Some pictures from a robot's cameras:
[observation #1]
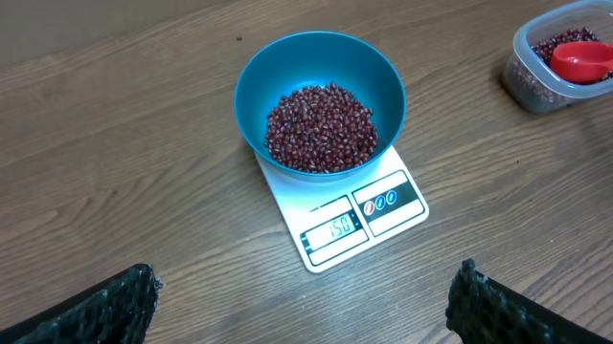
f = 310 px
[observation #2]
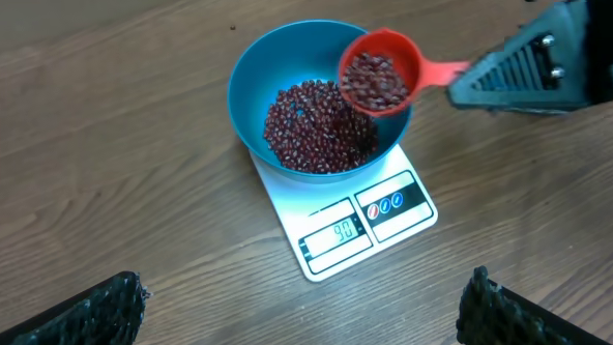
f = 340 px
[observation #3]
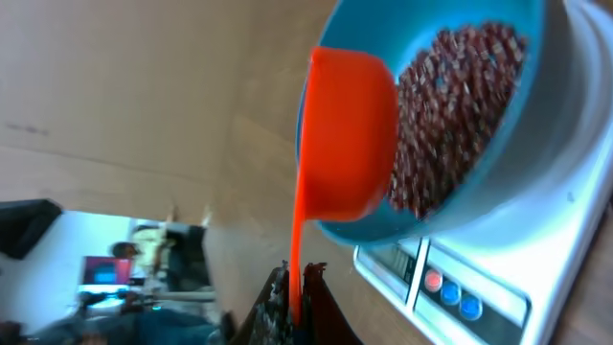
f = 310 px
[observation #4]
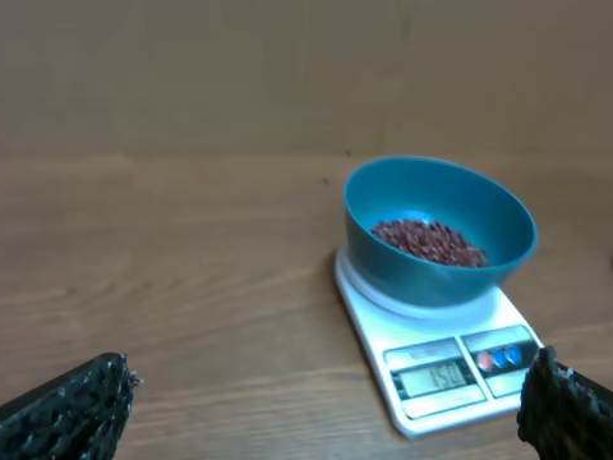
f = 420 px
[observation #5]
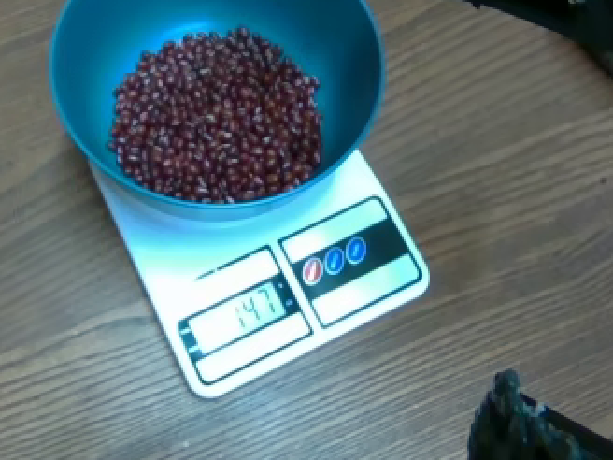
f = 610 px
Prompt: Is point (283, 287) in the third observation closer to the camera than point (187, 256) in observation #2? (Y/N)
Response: Y

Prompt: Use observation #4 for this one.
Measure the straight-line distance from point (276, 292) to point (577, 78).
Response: approx. 0.623m

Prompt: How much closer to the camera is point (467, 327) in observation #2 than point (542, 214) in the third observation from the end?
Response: 0.058m

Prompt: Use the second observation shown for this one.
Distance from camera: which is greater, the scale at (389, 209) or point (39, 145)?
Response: point (39, 145)

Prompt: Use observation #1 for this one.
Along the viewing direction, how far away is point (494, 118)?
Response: approx. 0.413m

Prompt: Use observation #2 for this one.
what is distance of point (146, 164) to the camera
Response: approx. 0.388m

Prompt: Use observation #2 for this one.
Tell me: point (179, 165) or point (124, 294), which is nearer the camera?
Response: point (124, 294)

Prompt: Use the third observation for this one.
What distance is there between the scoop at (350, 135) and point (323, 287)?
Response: approx. 0.043m

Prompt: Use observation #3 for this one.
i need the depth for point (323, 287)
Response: approx. 0.077m

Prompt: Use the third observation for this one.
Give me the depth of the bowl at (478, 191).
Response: approx. 0.110m

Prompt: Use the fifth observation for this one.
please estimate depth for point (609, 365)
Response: approx. 0.387m

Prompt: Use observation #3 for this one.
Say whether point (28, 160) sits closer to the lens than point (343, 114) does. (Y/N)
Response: N

